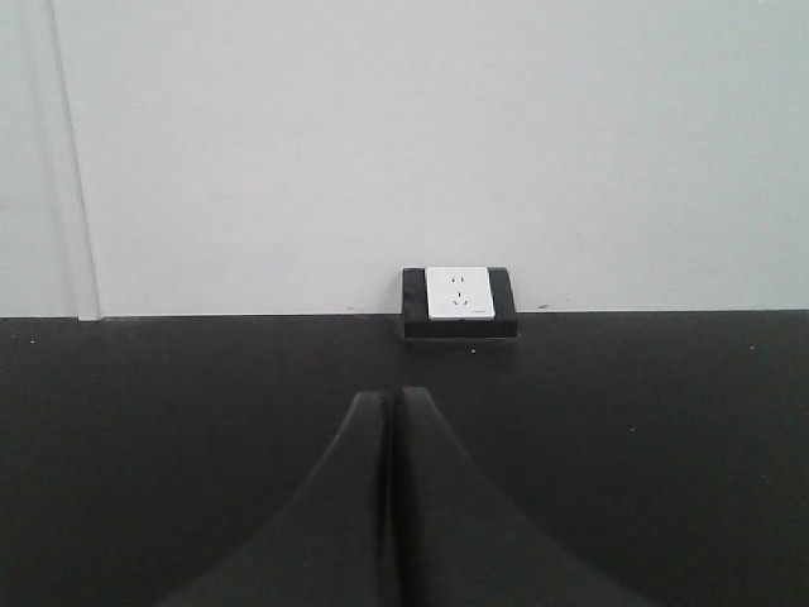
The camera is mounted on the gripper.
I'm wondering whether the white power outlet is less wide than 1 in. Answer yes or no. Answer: no
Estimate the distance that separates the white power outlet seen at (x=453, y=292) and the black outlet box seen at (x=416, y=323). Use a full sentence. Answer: The straight-line distance between the white power outlet seen at (x=453, y=292) and the black outlet box seen at (x=416, y=323) is 2.7 in.
